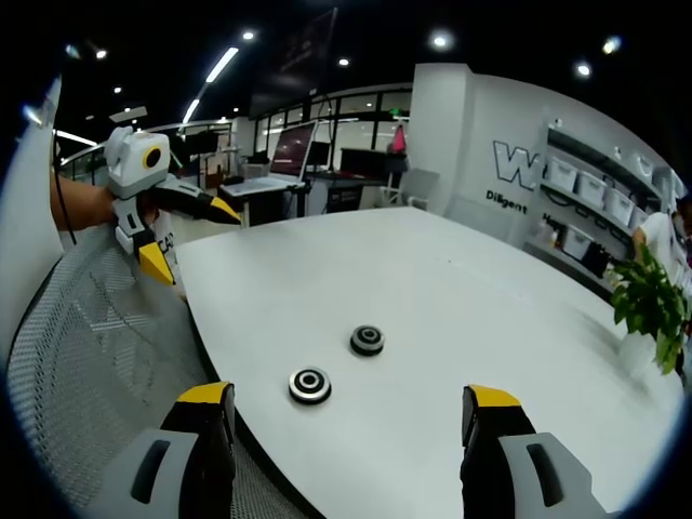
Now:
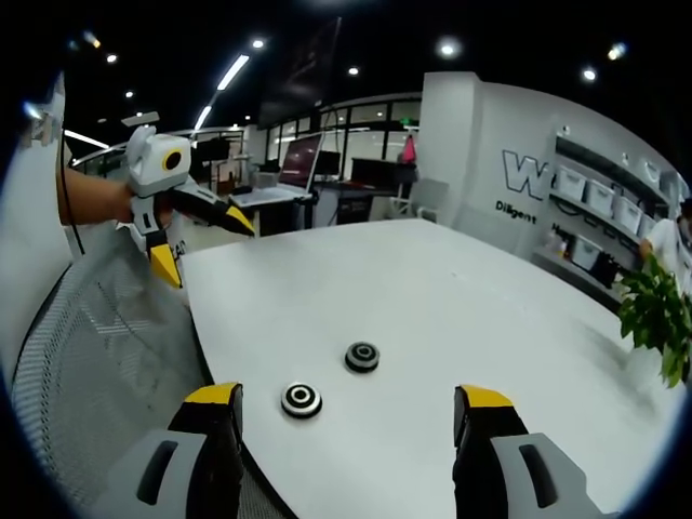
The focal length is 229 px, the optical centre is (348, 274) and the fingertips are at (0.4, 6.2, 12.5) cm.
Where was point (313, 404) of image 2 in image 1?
[322, 390]
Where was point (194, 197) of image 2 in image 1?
[176, 192]
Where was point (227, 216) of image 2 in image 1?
[213, 208]
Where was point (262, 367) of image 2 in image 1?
[261, 355]
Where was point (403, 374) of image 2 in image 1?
[408, 358]
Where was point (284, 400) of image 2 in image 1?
[293, 386]
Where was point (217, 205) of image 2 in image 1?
[201, 198]
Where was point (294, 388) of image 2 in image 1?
[302, 373]
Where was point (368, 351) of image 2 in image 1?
[373, 334]
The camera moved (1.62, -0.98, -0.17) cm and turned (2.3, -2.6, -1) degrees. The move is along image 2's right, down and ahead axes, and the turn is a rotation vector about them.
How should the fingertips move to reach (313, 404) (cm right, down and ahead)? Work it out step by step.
In image 1: (322, 390)
Lens distortion: too large to triangulate
Depth by eye ≈ 20.1 cm
Right of the camera ≈ -3.5 cm
Down from the camera ≈ 13.1 cm
Offset = (right, down, depth) − fingertips = (-3.5, 13.1, 20.1) − (0.4, 6.2, 12.5) = (-3.9, 6.9, 7.6) cm
Between the fingers? no
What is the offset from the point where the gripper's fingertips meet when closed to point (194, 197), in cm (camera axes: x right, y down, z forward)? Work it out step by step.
In image 1: (176, 192)
Lens distortion: too large to triangulate
Depth by eye ≈ 22.1 cm
Right of the camera ≈ -18.8 cm
Down from the camera ≈ -9.5 cm
Offset = (right, down, depth) − fingertips = (-18.8, -9.5, 22.1) − (0.4, 6.2, 12.5) = (-19.2, -15.7, 9.6) cm
Between the fingers? no
